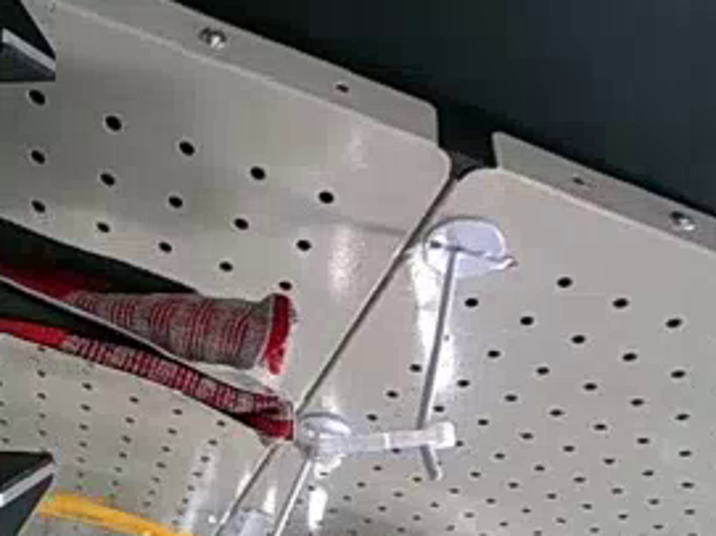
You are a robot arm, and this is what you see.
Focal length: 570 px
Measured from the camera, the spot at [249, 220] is 243 millimetres away.
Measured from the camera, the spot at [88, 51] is 193 millimetres away.
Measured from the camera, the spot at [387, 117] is 212 millimetres away.
